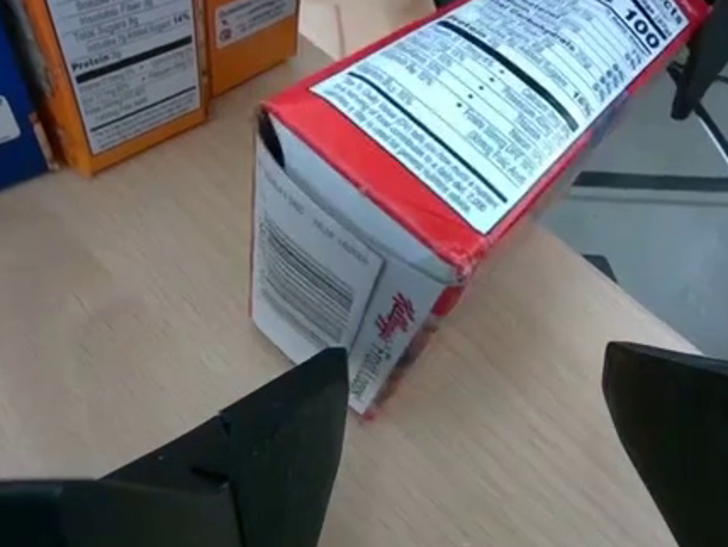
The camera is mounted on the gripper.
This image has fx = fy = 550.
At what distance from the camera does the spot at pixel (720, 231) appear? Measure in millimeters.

1585

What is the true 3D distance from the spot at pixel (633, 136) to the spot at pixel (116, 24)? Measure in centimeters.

196.1

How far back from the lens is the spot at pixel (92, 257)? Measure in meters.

0.157

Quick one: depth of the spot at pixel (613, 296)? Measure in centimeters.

18.9

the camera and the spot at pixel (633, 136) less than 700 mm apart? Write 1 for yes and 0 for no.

0

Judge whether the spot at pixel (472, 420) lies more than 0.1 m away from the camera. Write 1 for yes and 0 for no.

1

